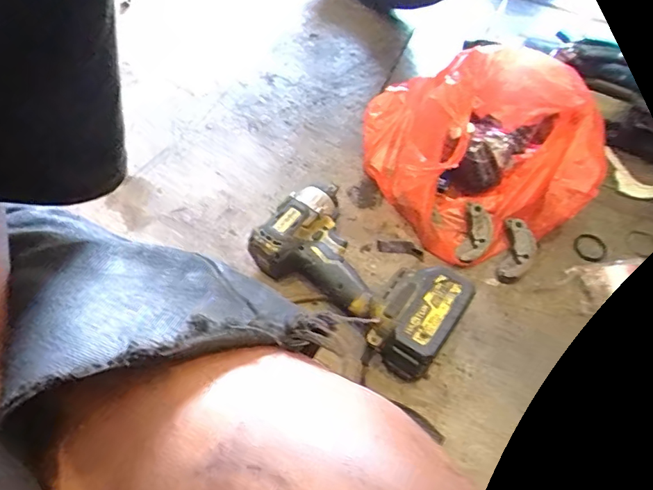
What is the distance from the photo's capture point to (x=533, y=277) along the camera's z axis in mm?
669

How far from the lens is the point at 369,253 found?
0.688 meters

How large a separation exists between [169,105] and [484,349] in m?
0.599

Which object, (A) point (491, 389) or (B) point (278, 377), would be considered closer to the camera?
(B) point (278, 377)

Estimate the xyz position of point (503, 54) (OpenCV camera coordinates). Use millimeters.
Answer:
(248, -267, 720)

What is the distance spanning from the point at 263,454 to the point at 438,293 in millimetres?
424

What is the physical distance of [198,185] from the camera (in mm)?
731

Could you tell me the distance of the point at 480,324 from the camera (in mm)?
642

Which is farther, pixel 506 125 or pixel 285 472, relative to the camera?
pixel 506 125

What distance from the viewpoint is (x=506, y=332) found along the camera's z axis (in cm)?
63.8

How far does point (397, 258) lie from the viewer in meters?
0.681

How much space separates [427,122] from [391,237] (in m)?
0.169

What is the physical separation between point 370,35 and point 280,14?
174mm

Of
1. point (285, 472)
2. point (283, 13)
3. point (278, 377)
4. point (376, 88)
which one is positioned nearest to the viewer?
point (285, 472)

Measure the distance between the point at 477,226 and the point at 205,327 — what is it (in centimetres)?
55.6

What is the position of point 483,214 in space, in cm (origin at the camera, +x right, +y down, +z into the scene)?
(21.3, -4.2, 69.7)

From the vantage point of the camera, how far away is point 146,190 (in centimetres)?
71.8

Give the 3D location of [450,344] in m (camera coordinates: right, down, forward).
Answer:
(0.151, 0.121, 0.628)

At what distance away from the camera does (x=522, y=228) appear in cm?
68.8

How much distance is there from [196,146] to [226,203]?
0.113 metres

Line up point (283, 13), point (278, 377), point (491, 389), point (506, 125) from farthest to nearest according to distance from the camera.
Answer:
point (283, 13)
point (506, 125)
point (491, 389)
point (278, 377)

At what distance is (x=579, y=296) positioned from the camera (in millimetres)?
667

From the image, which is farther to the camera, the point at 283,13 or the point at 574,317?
the point at 283,13
